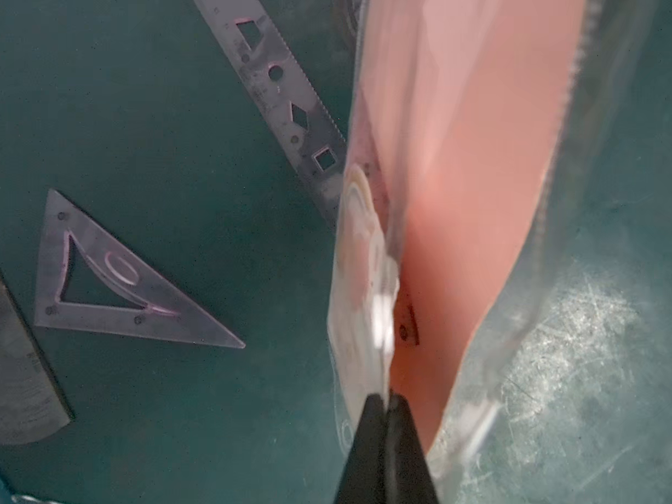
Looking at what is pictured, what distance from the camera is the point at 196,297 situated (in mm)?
204

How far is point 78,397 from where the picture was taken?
21.8cm

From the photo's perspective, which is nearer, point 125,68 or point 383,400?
point 383,400

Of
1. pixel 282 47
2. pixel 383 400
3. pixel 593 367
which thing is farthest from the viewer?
pixel 282 47

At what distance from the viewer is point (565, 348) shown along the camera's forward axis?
0.169 metres

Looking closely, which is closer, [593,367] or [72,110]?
[593,367]

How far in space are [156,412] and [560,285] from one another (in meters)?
0.211

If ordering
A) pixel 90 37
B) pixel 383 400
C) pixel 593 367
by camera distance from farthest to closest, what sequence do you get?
1. pixel 90 37
2. pixel 593 367
3. pixel 383 400

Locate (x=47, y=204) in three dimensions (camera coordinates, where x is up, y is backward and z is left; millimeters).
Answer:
(25, -218, 151)

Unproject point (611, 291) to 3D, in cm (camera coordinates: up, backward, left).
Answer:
(-1.8, -16.4, -13.4)

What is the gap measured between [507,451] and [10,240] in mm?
276

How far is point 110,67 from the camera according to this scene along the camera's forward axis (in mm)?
209

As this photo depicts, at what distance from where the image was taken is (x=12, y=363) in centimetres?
22.5

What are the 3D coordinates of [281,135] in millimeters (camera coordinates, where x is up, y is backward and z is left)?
(57, -192, 27)

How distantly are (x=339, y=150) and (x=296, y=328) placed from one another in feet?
0.286

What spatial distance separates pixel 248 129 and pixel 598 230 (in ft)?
0.600

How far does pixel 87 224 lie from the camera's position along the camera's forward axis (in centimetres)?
21.4

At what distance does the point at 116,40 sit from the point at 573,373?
28.6 cm

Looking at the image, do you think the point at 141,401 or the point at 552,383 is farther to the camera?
the point at 141,401

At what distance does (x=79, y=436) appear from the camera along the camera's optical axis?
0.219m

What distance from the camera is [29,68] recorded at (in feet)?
0.713

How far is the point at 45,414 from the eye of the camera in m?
0.222

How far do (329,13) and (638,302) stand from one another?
0.205m
